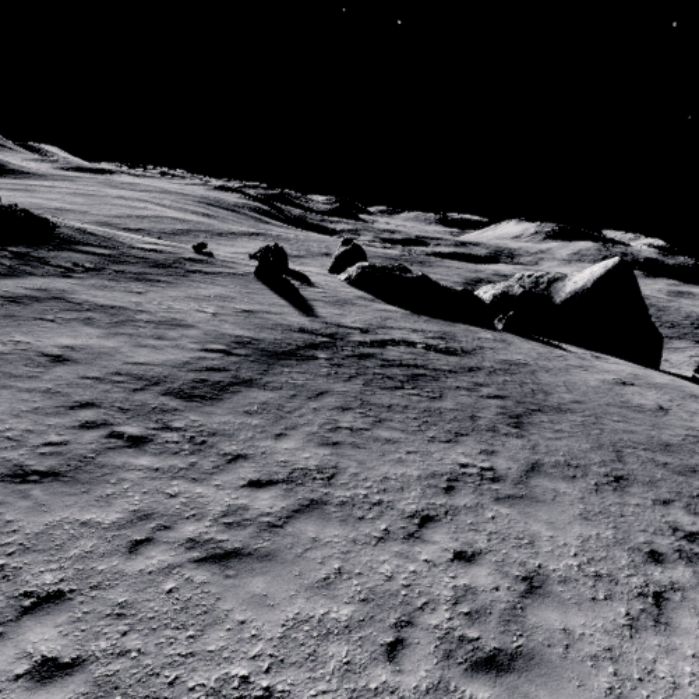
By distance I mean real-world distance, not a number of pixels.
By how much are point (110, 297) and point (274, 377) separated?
9093 mm

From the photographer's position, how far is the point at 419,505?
28.3ft

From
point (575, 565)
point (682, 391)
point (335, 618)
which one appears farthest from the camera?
point (682, 391)

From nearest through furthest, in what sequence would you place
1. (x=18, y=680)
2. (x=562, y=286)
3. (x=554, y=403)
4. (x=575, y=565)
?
(x=18, y=680), (x=575, y=565), (x=554, y=403), (x=562, y=286)

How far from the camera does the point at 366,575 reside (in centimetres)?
674

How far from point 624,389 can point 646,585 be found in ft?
39.9

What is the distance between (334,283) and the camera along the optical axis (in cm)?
2983

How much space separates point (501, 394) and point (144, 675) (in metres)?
12.8

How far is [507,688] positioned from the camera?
5160 millimetres

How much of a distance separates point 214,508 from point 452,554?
4255mm

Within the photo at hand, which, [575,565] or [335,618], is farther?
[575,565]

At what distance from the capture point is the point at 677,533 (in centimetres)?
866

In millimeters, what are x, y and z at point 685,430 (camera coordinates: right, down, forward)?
(11477, 2757, 14127)

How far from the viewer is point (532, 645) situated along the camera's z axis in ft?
19.0

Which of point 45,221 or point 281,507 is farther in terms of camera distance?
point 45,221

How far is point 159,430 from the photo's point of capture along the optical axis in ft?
33.4

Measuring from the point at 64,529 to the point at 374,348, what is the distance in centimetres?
1234

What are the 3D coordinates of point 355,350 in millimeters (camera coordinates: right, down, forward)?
(275, 101, 17148)

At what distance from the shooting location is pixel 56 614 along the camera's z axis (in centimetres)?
566

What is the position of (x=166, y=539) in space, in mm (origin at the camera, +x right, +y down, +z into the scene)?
(-2846, 3002, 7071)

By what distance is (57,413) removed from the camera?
10347mm

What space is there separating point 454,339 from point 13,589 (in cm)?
1784

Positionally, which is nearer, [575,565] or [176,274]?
[575,565]
